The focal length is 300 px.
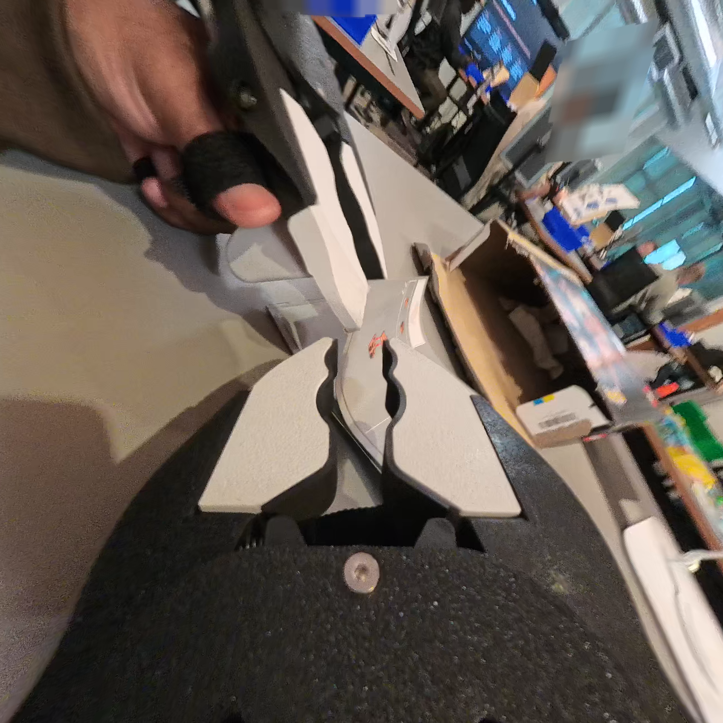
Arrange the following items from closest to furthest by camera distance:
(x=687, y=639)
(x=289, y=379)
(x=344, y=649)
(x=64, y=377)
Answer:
(x=344, y=649)
(x=289, y=379)
(x=64, y=377)
(x=687, y=639)

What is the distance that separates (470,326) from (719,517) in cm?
168.8

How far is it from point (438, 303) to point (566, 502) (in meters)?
0.280

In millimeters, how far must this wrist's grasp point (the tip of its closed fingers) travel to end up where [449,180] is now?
2508

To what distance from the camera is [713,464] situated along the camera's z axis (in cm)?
327.4

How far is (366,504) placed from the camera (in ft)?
0.563

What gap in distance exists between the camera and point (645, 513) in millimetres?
420

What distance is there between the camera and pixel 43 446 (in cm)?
10.7

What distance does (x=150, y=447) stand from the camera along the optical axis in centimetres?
12.5

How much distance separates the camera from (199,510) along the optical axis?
0.204 ft

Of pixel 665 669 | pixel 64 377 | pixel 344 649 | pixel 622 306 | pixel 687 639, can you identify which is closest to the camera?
pixel 344 649

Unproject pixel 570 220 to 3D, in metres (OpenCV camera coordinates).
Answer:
(1.630, -1.104, 2.368)

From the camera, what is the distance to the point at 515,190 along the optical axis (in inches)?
76.15

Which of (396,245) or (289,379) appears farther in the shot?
(396,245)

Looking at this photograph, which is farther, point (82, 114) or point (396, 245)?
point (396, 245)

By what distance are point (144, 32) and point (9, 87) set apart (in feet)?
0.199

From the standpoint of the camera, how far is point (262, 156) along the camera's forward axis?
0.381 ft

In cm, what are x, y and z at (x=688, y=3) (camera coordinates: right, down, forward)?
(388.4, -425.6, 360.7)

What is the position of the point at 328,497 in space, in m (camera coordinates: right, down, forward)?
(-0.008, 0.034, 0.077)

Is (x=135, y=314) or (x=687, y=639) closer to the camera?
(x=135, y=314)

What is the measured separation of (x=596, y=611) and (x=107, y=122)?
0.232 m

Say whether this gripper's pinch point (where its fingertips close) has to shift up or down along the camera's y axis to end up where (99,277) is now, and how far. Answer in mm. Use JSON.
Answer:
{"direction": "up", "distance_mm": 31}

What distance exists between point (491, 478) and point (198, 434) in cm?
7.3

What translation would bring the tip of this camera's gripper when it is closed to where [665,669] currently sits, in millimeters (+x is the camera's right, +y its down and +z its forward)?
(271, 282, 125)

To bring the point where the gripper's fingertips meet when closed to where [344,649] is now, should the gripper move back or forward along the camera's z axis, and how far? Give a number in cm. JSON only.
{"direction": "back", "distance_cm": 10.2}

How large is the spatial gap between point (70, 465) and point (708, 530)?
174.5 centimetres

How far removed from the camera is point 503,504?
0.213 ft
